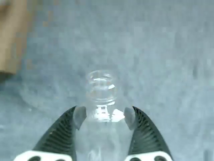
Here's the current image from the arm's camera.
Operator: What depth would a depth sensor at the camera report for the box at column 10, row 36?
Robot: Approximately 0.168 metres.
Operator: What depth would a depth sensor at the camera report for pixel column 44, row 90?
Robot: Approximately 0.167 metres.
Operator: What depth would a depth sensor at the camera report for pixel column 185, row 141?
Robot: Approximately 0.191 metres.
Operator: What depth would a depth sensor at the camera report for pixel column 198, row 52?
Robot: Approximately 0.210 metres.
Operator: What depth would a depth sensor at the camera report for pixel column 54, row 106?
Robot: Approximately 0.167 metres.
Operator: What depth would a depth sensor at the camera report for pixel column 73, row 63?
Robot: Approximately 0.176 metres.
Operator: I want to know how far pixel column 54, row 71 is from the camera.
Robot: Approximately 0.171 metres.
